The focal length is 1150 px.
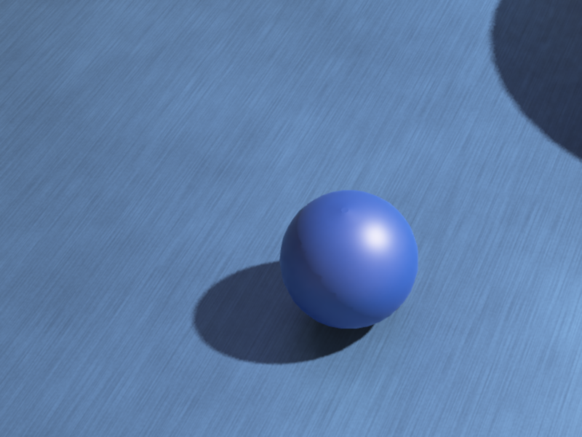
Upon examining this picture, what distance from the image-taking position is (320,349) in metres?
0.335

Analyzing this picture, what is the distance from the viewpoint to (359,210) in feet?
1.041

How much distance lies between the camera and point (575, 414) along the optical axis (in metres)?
0.311

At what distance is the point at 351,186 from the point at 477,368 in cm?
8.5

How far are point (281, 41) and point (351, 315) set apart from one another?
0.157 m

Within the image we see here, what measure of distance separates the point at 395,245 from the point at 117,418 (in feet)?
0.302

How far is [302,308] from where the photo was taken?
1.072 feet

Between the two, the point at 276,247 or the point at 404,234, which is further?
the point at 276,247

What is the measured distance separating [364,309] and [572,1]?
0.188 m

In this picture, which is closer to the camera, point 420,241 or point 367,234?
point 367,234

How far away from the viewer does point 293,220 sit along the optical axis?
1.075 feet

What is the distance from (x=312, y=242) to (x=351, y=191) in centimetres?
2.1

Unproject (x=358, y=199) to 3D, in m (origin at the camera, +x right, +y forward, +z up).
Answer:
(0.019, 0.321, 0.005)

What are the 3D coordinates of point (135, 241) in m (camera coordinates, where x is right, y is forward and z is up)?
(-0.050, 0.373, -0.007)

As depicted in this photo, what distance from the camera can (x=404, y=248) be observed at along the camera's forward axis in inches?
12.54

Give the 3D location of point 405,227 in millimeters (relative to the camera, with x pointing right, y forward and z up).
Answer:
(32, 323, -3)

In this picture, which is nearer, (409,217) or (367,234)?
(367,234)

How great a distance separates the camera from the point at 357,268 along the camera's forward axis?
0.312 metres

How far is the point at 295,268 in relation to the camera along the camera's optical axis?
0.319 metres

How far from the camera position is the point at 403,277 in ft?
1.045

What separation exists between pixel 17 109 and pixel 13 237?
2.65 inches
